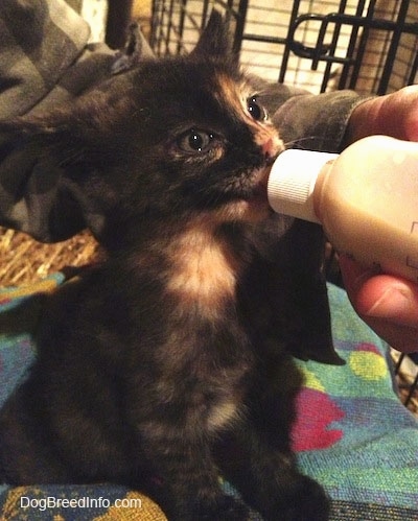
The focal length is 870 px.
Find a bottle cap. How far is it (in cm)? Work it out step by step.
Position in the image: (296, 182)
Edges: (285, 214), (306, 150)
Span in the image = sqrt((306 - 285)^2 + (214 - 150)^2) = 67 px
True span ≈ 2.4 cm
Distance from the camera = focal length * true span / span in the image = 870 * 2.4 / 67 = 31.2 cm
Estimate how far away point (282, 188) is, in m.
0.315
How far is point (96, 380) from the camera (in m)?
0.401
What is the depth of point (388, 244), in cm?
28.6
